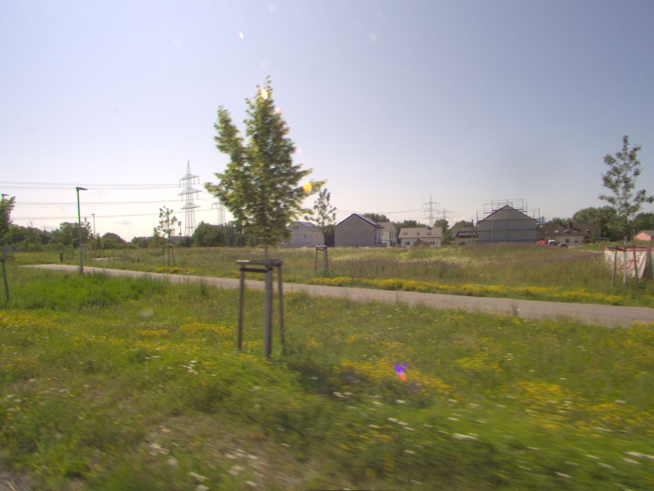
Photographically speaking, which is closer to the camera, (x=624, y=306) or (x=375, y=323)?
(x=375, y=323)

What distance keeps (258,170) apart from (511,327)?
710 cm

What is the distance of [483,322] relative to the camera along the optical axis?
10.1 m

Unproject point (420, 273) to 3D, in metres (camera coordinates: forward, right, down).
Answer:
(22.62, 5.36, 1.54)

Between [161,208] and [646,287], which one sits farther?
[161,208]

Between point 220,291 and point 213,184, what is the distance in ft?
31.8

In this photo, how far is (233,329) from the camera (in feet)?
33.3

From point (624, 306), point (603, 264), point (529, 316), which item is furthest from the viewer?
point (603, 264)

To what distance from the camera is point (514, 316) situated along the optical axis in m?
10.5

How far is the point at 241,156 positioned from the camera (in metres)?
6.12

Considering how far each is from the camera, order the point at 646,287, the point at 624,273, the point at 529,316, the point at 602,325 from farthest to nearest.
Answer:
the point at 624,273, the point at 646,287, the point at 529,316, the point at 602,325

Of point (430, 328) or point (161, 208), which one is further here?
point (161, 208)

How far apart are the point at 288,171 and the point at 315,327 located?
15.2 feet

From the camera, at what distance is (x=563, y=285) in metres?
17.0

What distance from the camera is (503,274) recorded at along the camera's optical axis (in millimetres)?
21091

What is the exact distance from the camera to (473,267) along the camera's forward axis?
27689mm

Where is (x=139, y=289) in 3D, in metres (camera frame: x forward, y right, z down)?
(17.18, -7.83, 1.76)

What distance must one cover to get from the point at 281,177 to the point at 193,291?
11.5 metres

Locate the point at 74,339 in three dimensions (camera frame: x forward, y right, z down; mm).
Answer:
(6683, -4071, 1470)

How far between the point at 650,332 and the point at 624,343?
869mm

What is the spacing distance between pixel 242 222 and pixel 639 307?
43.2 ft

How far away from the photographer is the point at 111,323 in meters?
10.3

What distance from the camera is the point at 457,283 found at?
1881 centimetres
